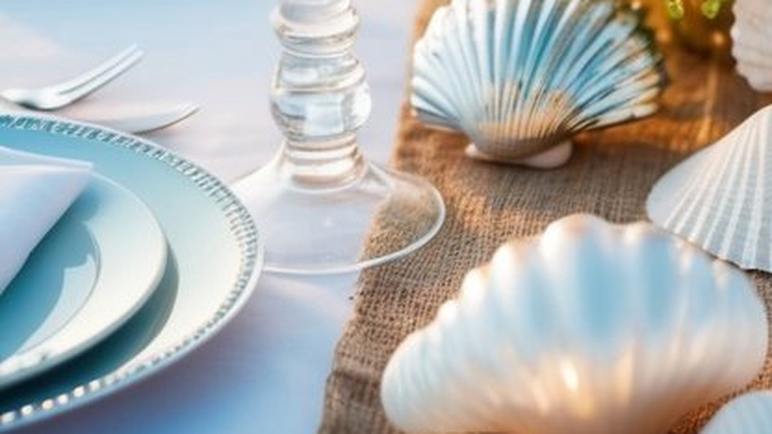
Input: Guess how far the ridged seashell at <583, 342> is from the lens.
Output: Approximately 3.9 ft
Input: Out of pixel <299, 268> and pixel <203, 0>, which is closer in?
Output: Pixel <299, 268>
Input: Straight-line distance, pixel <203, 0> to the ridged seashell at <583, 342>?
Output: Approximately 1.4 ft
